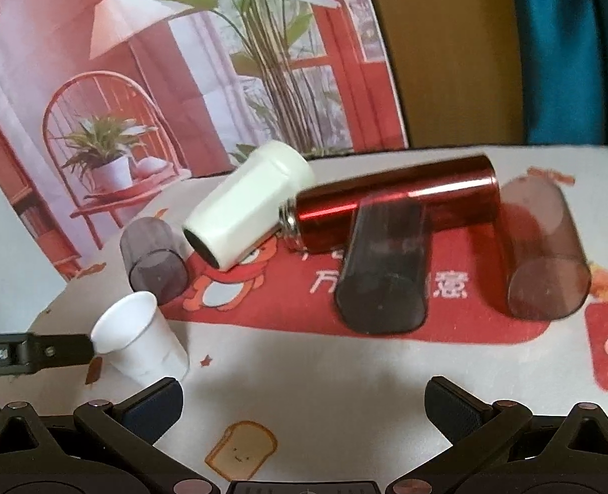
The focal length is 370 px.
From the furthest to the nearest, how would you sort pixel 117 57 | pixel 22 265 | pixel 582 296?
pixel 22 265 → pixel 117 57 → pixel 582 296

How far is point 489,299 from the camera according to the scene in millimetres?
255

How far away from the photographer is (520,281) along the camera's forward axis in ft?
0.685

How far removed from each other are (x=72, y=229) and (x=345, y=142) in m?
0.886

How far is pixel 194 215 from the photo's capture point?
1.204 feet

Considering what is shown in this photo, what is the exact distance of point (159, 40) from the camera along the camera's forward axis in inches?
26.23

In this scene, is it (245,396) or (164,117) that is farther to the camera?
(164,117)

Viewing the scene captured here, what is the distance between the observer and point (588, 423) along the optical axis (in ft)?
0.208

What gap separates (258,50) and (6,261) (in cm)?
160.2

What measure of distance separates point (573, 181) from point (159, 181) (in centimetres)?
86.9

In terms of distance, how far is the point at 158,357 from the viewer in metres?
0.259

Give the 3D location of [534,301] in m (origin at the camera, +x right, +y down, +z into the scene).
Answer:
(0.154, 0.032, 0.214)

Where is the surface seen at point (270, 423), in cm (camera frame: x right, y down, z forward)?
(-2.2, 11.7, 22.9)

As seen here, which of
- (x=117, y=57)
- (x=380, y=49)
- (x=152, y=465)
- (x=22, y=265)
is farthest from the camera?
(x=22, y=265)

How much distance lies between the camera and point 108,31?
651 millimetres

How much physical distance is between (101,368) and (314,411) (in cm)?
23.5

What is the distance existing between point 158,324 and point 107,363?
0.422 ft

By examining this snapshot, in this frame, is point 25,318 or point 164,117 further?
point 25,318

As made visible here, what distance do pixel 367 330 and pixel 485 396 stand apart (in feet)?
0.319

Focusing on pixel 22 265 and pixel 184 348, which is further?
pixel 22 265

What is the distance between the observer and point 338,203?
0.331 metres

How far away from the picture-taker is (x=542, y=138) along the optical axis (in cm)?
43.1

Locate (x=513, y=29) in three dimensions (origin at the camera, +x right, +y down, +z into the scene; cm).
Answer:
(27.8, -30.5, 38.5)
